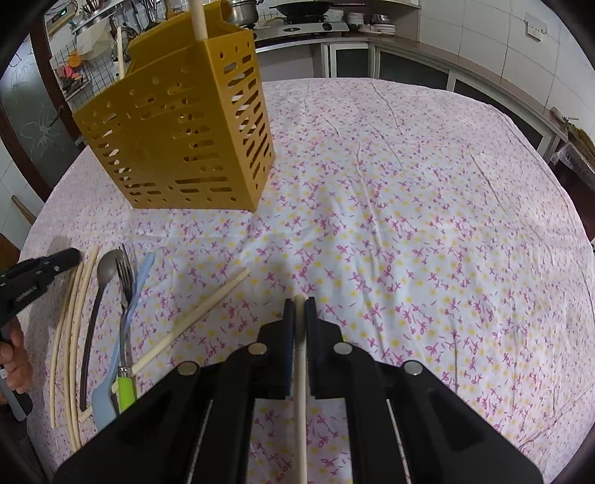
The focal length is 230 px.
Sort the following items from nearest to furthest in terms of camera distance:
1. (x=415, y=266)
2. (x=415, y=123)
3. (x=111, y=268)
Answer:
(x=415, y=266), (x=111, y=268), (x=415, y=123)

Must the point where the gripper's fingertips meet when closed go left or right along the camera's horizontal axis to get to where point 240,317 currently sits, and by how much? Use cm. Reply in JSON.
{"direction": "left", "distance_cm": 3.7}

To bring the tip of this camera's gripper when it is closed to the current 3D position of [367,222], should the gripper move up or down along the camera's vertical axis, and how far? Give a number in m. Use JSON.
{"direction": "up", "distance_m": 0.052}

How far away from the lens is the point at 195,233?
17.1 cm

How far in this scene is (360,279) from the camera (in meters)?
0.138

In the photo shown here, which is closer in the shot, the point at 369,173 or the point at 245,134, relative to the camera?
the point at 245,134

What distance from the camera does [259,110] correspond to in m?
0.159

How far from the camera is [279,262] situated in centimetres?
15.0

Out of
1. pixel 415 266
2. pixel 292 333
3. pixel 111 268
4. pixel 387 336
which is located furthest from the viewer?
pixel 111 268

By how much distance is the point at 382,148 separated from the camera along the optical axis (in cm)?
20.6

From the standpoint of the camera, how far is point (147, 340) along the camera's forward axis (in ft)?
0.413

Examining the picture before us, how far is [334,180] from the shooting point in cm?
18.6

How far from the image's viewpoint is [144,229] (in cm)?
18.1

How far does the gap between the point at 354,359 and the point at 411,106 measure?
343 mm

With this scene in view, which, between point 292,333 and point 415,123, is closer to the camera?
point 292,333

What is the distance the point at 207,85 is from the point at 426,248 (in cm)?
17.2

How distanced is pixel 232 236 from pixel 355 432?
149 mm

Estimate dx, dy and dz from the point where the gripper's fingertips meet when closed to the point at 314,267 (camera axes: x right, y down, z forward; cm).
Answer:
(0.9, -2.2, 1.7)

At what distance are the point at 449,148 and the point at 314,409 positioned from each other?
0.277 meters

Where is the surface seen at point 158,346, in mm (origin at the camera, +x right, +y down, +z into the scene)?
(-95, 69, 123)

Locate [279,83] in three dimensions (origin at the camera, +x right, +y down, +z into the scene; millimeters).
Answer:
(-34, -289, 339)

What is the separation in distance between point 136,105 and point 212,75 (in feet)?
0.202

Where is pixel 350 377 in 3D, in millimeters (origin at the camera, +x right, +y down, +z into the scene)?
(17, 43, 64)

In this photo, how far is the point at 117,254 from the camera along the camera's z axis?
165 mm

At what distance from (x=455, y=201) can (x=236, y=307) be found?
194 millimetres

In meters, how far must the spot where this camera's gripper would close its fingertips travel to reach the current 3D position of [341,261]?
0.041

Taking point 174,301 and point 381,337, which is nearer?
point 381,337
